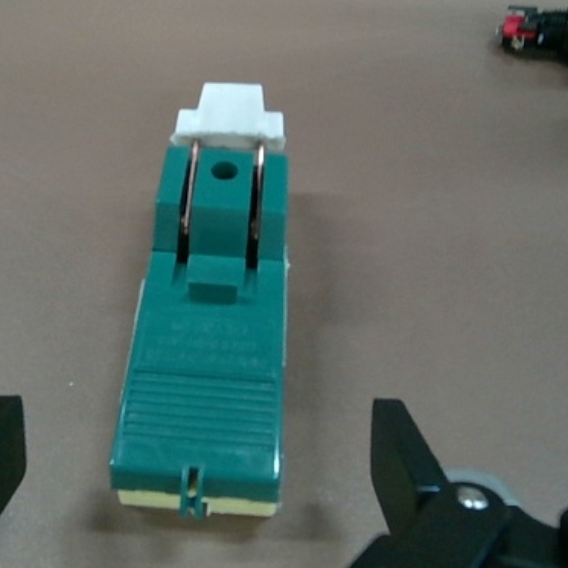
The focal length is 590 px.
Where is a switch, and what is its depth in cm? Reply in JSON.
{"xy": [207, 357], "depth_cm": 16.4}
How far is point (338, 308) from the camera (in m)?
0.213
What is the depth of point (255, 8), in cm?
35.9
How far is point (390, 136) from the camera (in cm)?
28.1
